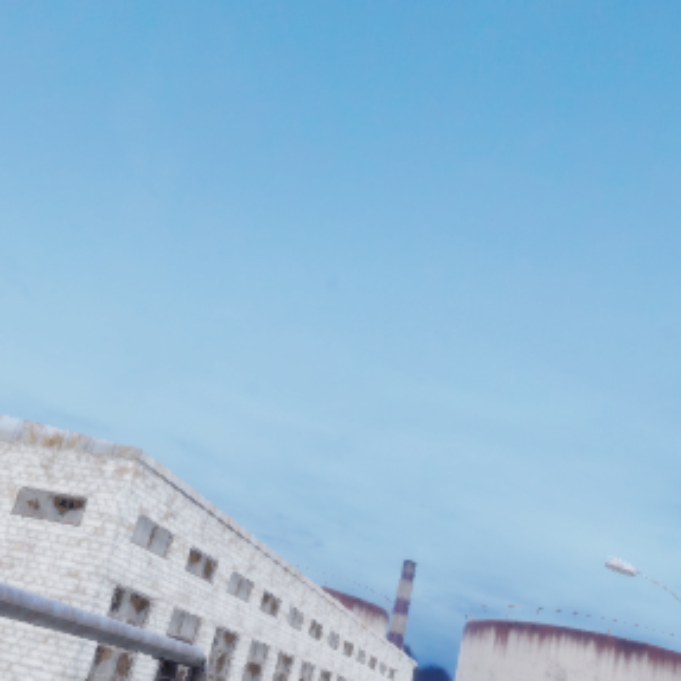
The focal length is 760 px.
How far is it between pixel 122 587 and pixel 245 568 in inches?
403

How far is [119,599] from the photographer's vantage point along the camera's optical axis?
57.0m

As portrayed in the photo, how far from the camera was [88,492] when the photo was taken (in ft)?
84.7

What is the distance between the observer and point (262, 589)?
37.1 metres

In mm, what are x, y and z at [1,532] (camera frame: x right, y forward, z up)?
(-11946, 25831, -6992)

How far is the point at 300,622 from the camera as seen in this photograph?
4326cm

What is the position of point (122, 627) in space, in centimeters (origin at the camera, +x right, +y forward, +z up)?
(-536, 1764, -717)

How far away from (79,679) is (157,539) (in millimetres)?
16026

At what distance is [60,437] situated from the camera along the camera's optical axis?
88.2 feet

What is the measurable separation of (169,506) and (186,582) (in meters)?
3.82

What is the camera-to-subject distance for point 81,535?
2503 centimetres

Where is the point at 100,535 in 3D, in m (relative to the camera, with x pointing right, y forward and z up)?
(-8.12, 24.85, -6.81)

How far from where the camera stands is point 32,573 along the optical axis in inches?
975

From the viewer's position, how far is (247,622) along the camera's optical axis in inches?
1404

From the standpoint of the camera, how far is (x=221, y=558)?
107ft
